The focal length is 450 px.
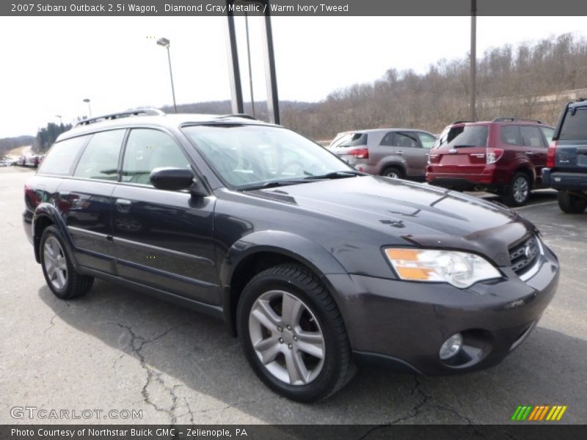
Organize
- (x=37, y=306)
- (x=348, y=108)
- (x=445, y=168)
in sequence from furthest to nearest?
(x=348, y=108), (x=445, y=168), (x=37, y=306)

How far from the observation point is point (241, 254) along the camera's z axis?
8.47ft

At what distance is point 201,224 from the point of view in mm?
2850

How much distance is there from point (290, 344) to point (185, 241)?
1.00m

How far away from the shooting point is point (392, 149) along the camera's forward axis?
36.8ft

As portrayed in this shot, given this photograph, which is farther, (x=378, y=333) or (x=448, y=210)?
(x=448, y=210)

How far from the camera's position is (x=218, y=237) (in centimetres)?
275

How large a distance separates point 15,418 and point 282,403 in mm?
1459

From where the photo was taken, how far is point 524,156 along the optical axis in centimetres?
850

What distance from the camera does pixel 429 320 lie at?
2047mm

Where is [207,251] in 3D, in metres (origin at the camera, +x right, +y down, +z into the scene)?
(-0.54, 0.20, 2.83)

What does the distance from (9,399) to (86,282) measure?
1681 mm

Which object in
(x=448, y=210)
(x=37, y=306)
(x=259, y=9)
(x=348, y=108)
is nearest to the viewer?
(x=448, y=210)

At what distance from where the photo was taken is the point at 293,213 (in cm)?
248

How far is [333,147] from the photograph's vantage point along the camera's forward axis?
38.7ft

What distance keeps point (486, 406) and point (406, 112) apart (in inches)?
2177

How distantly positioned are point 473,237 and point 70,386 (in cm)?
250

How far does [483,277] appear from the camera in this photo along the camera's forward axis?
216 cm

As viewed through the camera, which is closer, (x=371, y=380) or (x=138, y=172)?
(x=371, y=380)

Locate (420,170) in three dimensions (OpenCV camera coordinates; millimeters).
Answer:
(3251, -1272, 11594)

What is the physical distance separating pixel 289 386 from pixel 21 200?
13951 millimetres

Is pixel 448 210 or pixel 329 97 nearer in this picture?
pixel 448 210

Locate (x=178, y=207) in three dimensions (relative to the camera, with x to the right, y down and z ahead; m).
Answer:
(-0.76, -0.09, 2.99)
